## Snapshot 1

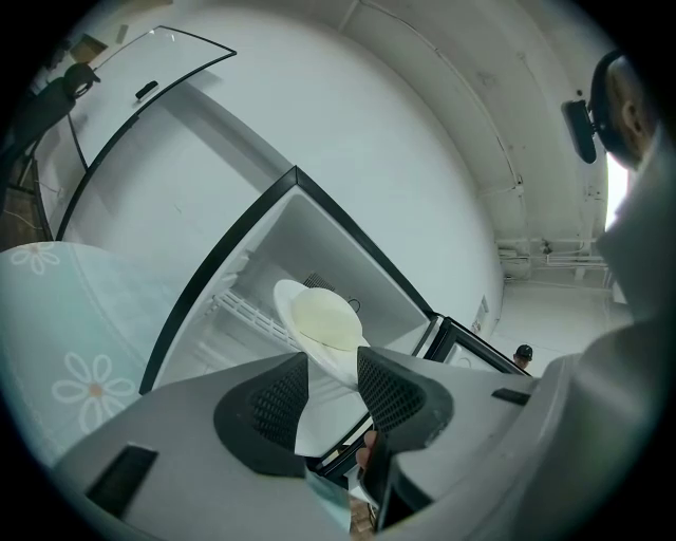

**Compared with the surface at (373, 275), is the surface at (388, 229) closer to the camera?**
nope

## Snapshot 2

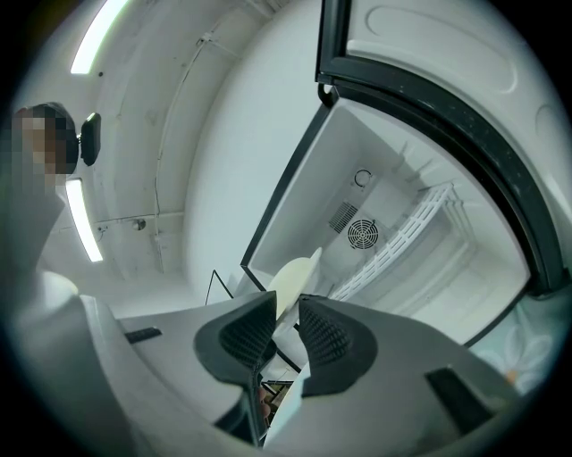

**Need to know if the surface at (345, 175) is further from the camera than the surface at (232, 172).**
nope

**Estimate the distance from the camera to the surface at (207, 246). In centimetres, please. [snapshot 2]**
It's roughly 146.2 centimetres from the lens.

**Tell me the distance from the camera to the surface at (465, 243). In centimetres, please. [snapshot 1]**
The depth is 120.8 centimetres.

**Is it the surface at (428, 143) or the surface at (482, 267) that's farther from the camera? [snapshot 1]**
The surface at (482, 267) is the more distant one.

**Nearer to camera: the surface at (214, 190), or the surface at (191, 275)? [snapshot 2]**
The surface at (214, 190) sits closer.

